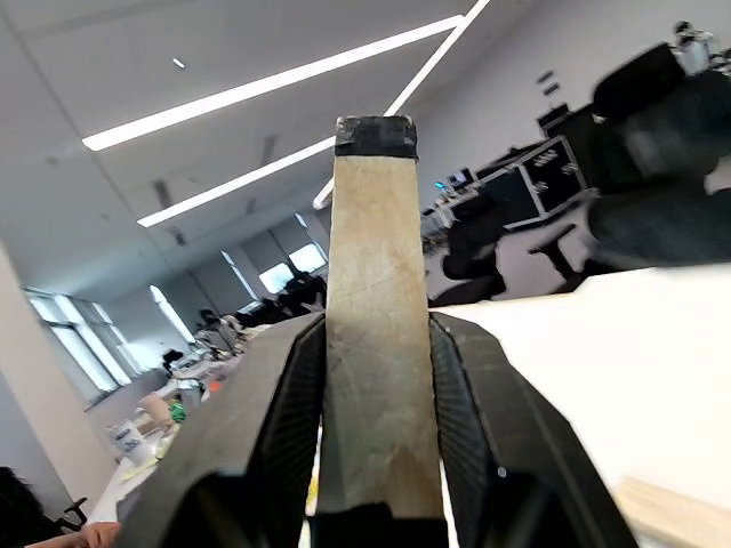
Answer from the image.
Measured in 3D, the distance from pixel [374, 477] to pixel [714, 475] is 36cm.
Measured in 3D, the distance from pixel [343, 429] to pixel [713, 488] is 36cm.
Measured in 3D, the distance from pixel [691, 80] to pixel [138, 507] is 170cm.
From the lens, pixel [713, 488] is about 27cm away.
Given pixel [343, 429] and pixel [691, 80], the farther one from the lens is pixel [691, 80].
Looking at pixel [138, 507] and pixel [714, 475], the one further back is pixel [714, 475].
